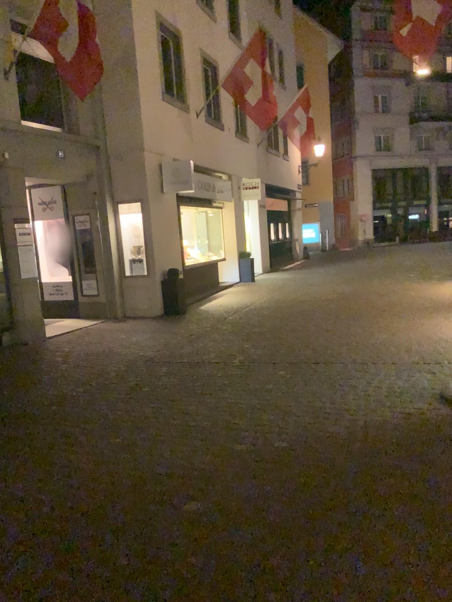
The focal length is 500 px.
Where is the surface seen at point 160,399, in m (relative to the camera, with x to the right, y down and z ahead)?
(-0.62, 1.01, 4.76)

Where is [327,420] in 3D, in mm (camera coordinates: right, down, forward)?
(765, 948, 3738)

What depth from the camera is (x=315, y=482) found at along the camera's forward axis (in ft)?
9.44

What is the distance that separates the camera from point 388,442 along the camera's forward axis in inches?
129

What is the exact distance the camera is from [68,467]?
3.51 meters

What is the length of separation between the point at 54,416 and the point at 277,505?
8.88ft

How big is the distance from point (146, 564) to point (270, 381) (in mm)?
2703

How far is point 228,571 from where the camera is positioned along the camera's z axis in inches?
87.4

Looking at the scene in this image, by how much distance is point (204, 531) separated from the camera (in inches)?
100

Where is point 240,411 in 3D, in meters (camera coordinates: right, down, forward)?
(0.13, 0.98, 4.19)

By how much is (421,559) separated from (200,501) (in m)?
1.21

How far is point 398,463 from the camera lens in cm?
297

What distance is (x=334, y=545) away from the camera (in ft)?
7.53

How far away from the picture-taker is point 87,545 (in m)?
2.56

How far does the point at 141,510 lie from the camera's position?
2822mm
